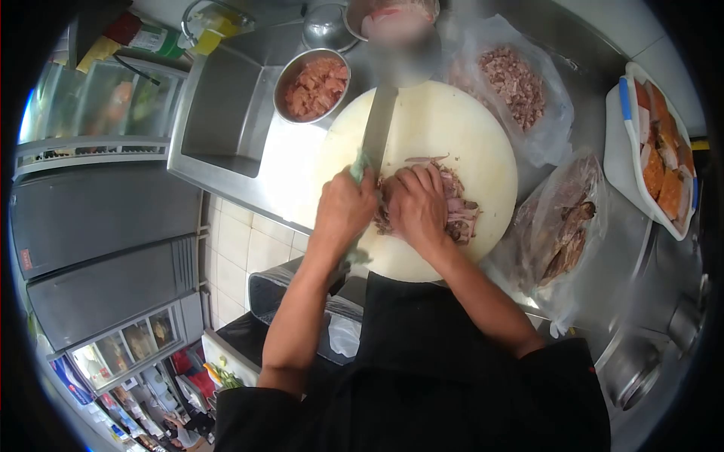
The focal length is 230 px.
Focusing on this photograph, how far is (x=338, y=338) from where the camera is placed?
1.028 m

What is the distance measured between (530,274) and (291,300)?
433mm

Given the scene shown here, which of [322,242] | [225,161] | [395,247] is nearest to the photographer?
[322,242]

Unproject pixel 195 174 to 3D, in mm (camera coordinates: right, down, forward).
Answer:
(-581, -161, 636)

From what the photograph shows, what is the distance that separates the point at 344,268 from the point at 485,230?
0.245 m

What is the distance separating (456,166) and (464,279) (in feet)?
0.626

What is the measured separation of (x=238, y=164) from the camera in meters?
0.960

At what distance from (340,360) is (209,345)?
610 millimetres

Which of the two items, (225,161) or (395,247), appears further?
(225,161)

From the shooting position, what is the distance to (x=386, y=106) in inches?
14.26

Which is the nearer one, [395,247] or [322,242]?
[322,242]

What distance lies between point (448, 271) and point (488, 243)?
10.4 cm

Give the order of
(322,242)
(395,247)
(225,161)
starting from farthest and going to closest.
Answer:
(225,161)
(395,247)
(322,242)

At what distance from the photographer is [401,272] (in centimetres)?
41.3

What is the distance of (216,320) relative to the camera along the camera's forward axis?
1811 mm

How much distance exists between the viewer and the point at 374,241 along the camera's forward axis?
420mm

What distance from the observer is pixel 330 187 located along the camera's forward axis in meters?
0.302

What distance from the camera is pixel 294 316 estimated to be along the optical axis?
0.277 metres

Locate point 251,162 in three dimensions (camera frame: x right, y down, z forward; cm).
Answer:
(-52.5, -27.1, 96.9)

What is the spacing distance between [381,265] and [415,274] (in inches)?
2.49

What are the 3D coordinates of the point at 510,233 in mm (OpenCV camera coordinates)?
(273, 24, 369)

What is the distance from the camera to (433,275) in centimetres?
39.9
